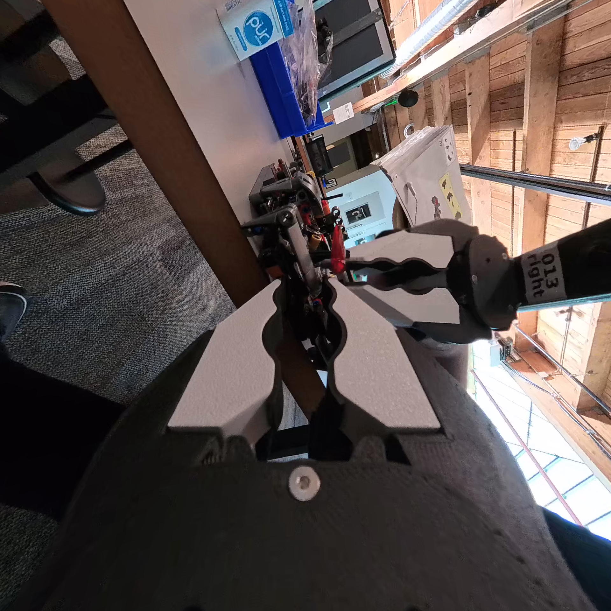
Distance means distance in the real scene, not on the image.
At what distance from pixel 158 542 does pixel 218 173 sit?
5.96 inches

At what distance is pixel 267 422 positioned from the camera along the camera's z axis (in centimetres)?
7.3

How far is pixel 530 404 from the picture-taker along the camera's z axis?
195.53 inches

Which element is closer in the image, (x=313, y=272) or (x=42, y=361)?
(x=313, y=272)

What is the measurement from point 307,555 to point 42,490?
486 mm

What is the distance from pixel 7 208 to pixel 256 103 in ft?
2.602

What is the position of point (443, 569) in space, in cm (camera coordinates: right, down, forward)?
(2.1, 4.1, 4.0)

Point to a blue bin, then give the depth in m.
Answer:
(281,82), 0.435 m

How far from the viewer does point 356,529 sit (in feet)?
0.143

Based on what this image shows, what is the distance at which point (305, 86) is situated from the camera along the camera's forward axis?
484 mm

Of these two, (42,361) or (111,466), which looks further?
(42,361)

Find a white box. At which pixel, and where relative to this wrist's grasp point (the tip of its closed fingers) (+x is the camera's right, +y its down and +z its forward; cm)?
[257, 30], offset (-5.4, -29.8, 14.0)

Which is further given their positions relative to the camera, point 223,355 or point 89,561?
point 223,355

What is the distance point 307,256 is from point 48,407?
46.1cm

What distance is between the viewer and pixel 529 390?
4.196 meters

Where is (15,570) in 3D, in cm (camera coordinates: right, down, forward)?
(-58.4, 53.3, 51.7)

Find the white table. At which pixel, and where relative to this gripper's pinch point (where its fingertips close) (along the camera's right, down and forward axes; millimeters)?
(205,99), offset (-62, -111, 6)

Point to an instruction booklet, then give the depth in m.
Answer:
(426, 175), 0.475 m

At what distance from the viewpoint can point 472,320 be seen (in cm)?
18.5

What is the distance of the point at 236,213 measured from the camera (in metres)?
0.149

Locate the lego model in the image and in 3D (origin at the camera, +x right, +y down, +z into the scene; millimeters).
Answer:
(291, 211), at (-7, -46, 126)

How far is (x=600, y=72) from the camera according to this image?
2.345 meters
